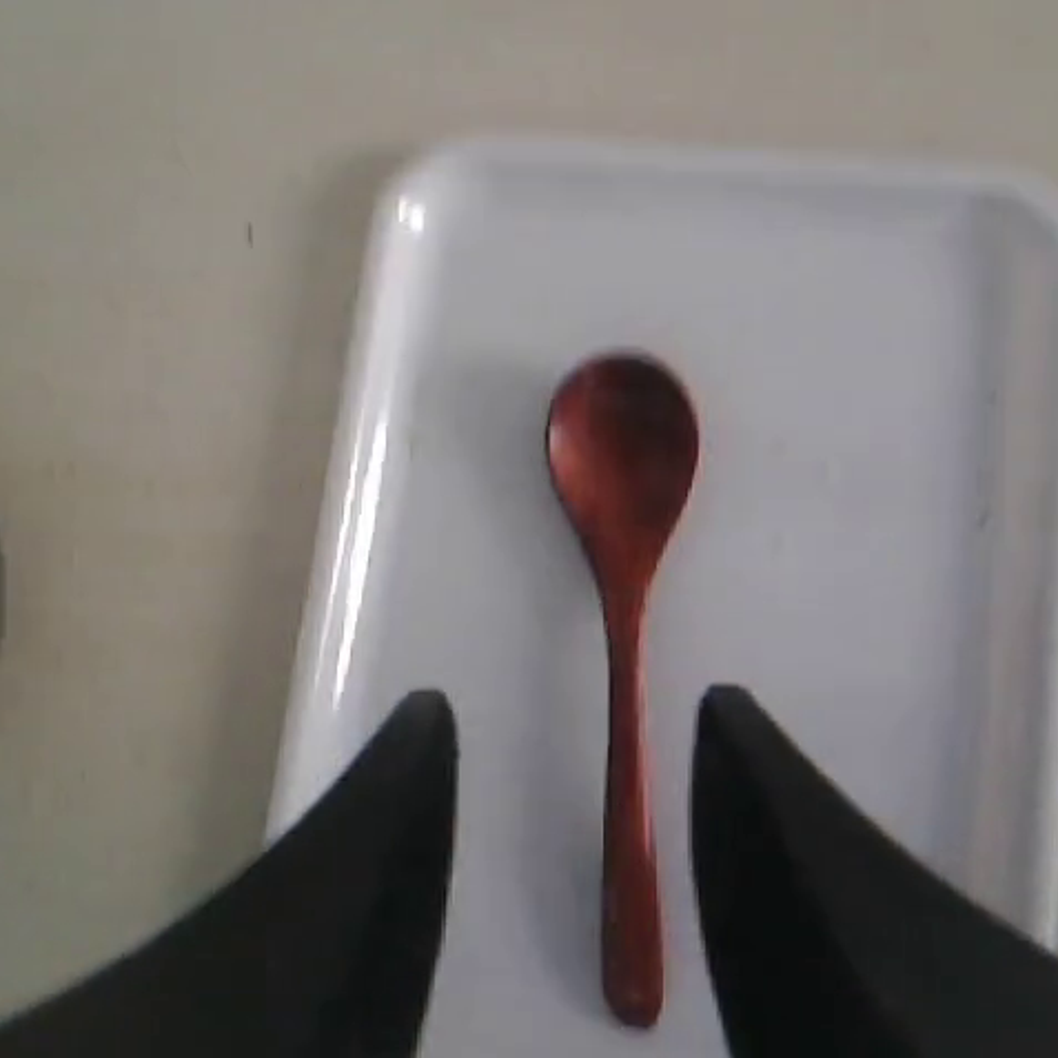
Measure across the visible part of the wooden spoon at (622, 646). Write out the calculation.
Actual span ≈ 16.5 cm
Endpoints: (622, 353), (622, 1021)
Span in pixels = 1021 - 353 = 668 px
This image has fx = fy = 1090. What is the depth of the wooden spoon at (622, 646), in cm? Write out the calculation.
Distance = focal length * actual span / span in pixels = 1090 * 16.5 / 668 = 26.9 cm
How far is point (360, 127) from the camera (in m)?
0.334
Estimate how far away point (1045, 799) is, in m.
0.266
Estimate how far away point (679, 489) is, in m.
0.283
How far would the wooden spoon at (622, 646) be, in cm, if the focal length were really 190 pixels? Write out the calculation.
Distance = focal length * actual span / span in pixels = 190 * 16.5 / 668 = 4.7 cm
